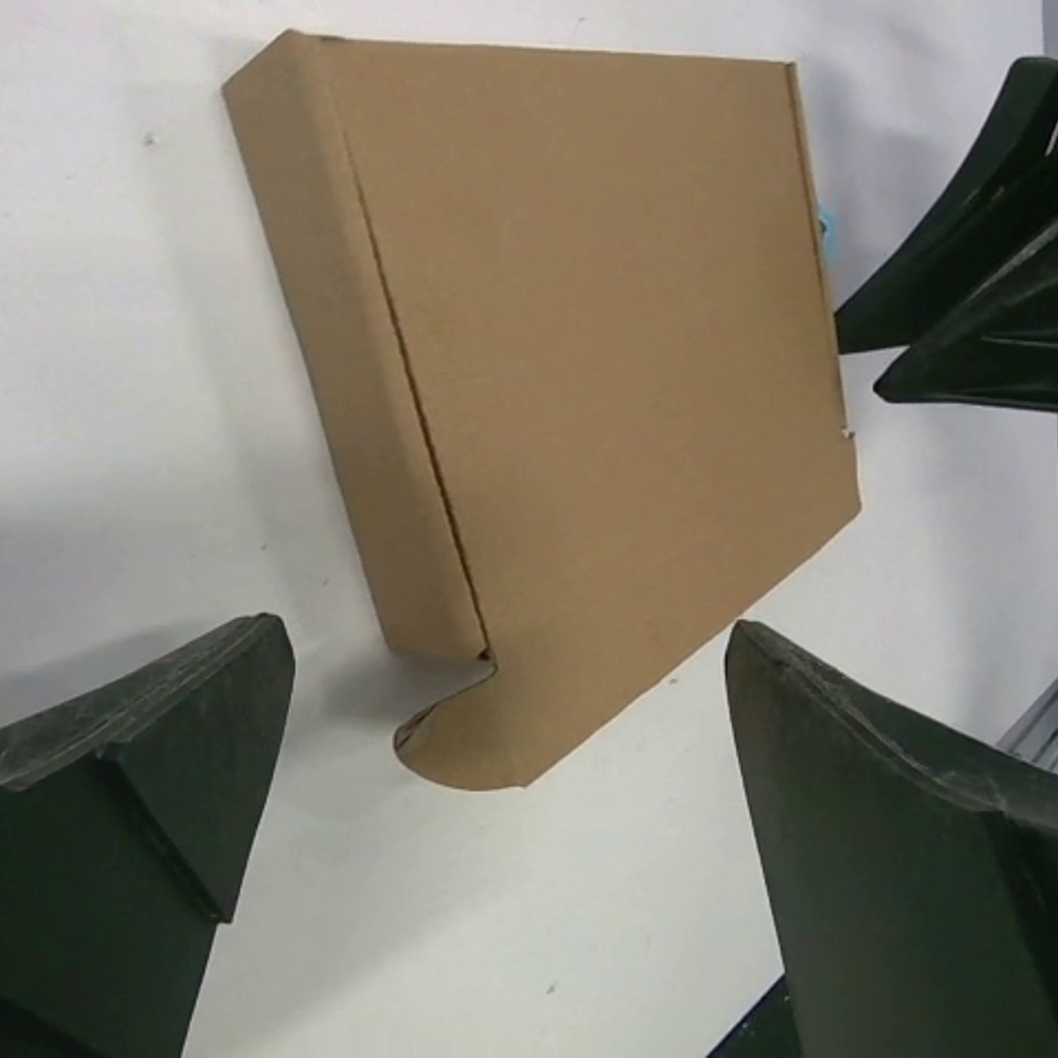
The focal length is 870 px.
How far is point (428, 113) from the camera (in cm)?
18.1
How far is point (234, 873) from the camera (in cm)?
13.5
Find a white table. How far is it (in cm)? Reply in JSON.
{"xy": [16, 375], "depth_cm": 15.3}
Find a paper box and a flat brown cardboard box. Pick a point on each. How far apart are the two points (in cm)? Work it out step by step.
Paper box: pixel (589, 375), depth: about 21.7 cm
Flat brown cardboard box: pixel (589, 331), depth: about 21.7 cm
Offset across the image: about 1.1 cm
Depth offset = 21.7 - 21.7 = 0.0 cm
Straight-line distance = sqrt(offset across the image^2 + depth offset^2) = sqrt(1.1^2 + 0.0^2) = 1.1 cm
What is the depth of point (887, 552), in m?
0.429
